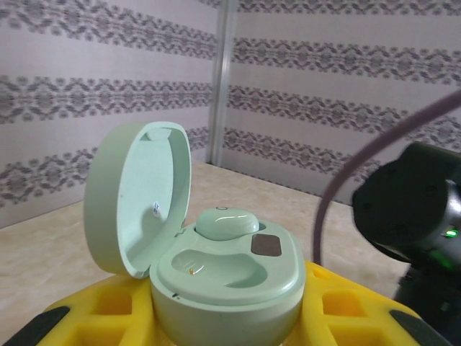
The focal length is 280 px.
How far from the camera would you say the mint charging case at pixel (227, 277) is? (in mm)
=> Roughly 70 mm
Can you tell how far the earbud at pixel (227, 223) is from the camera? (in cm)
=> Roughly 9.0 cm
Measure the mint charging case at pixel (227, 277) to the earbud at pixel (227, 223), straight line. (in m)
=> Roughly 0.023 m
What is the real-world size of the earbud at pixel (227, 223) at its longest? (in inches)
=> Roughly 0.8 in
